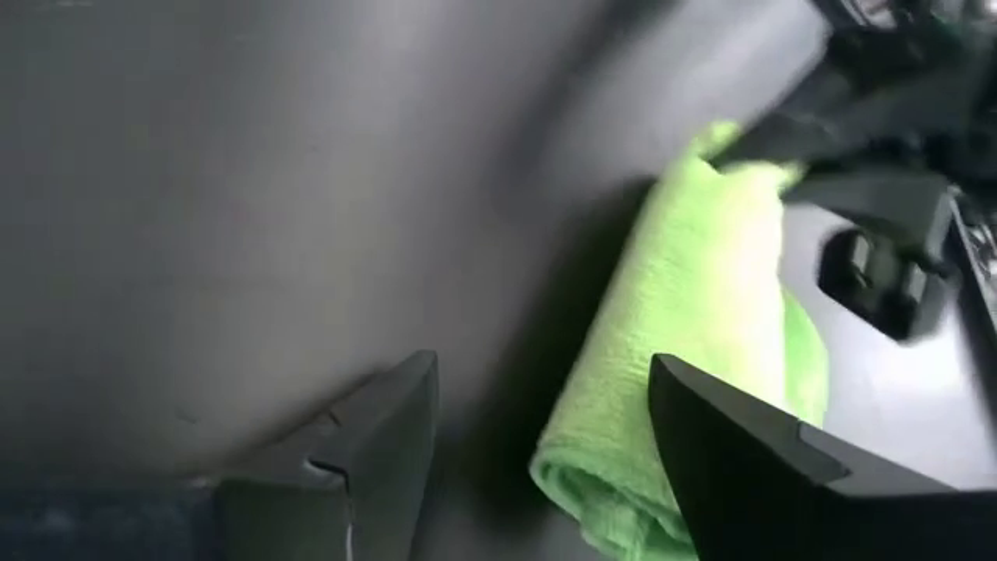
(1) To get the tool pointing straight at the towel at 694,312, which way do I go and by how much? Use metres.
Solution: 0.039 m to the right and 0.003 m up.
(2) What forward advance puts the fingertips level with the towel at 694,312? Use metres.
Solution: 0.024 m.
